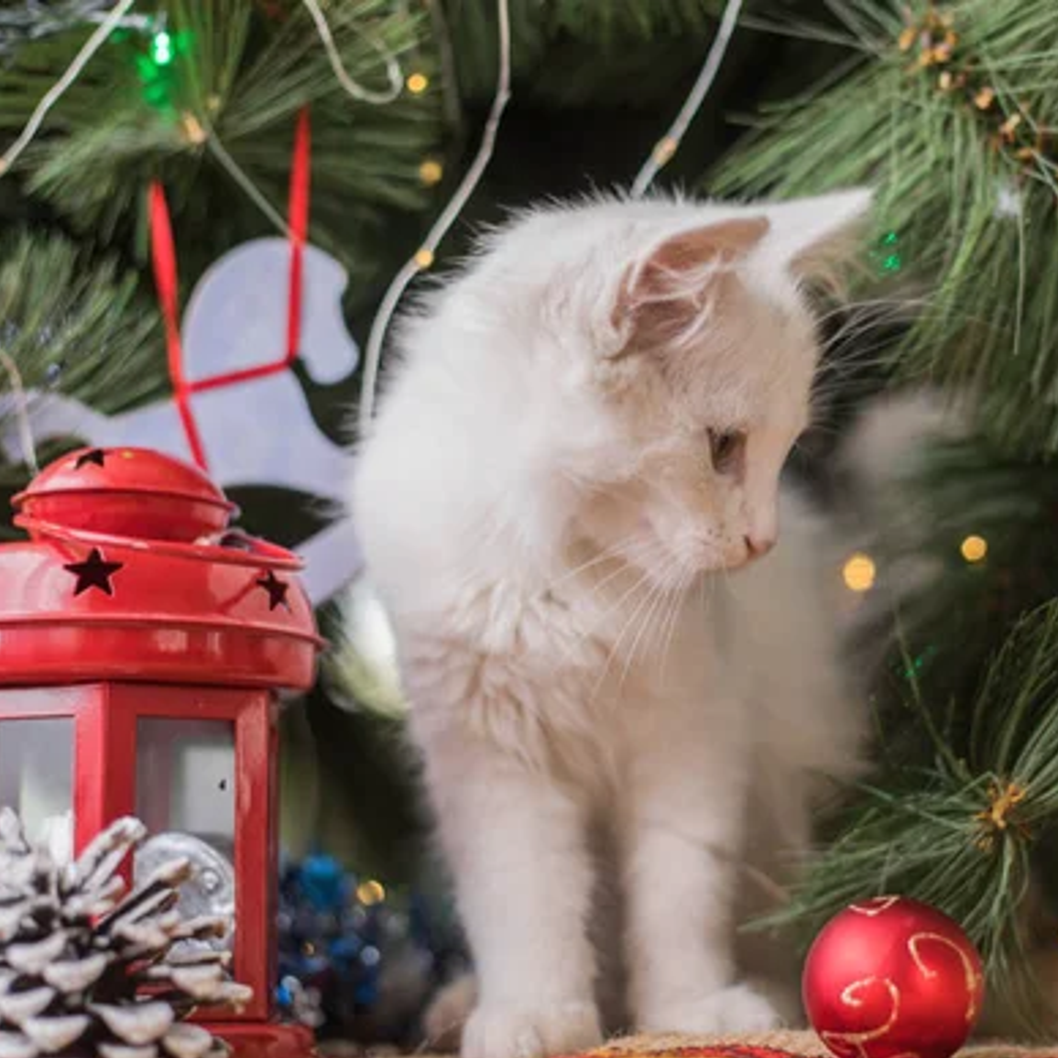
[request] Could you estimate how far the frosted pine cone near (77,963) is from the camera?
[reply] Approximately 738 millimetres.
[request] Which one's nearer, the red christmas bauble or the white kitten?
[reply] The red christmas bauble.
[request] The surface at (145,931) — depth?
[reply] Approximately 745 millimetres.
